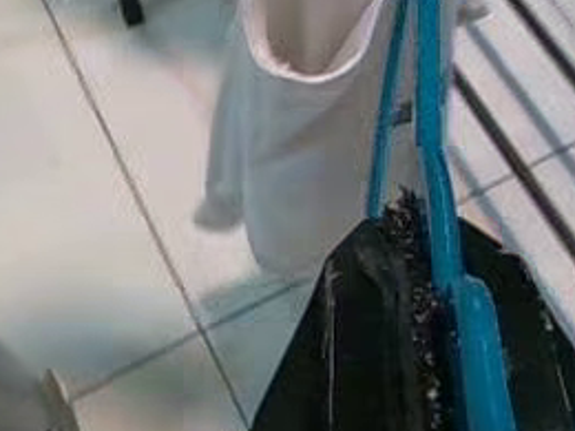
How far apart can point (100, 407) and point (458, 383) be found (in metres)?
0.796

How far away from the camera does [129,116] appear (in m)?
0.970

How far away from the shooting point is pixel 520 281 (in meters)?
0.084

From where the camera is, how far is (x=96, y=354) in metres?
0.855

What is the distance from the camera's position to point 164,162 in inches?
37.11

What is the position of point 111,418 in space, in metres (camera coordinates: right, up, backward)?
(-0.156, -0.180, -0.825)

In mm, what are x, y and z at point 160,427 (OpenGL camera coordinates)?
(-113, -189, -826)

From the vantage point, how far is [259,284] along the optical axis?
87.6 cm

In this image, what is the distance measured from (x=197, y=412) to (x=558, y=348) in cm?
78.2

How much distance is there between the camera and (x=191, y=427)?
0.828 m

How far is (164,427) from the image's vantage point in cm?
82.7

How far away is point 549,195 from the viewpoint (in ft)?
2.940

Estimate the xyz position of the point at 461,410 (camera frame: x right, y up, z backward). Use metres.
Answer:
(0.013, -0.015, -0.069)

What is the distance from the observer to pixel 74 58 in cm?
100.3
